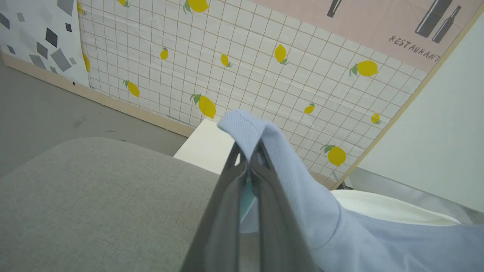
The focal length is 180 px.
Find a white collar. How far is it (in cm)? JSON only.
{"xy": [385, 207], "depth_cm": 24.2}
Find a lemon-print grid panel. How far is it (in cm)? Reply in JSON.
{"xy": [264, 75], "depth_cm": 68.6}
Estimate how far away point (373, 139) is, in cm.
73.1
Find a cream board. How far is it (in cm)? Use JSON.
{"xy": [206, 145], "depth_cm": 71.1}
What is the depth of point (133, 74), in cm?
79.6
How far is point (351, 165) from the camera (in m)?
0.810
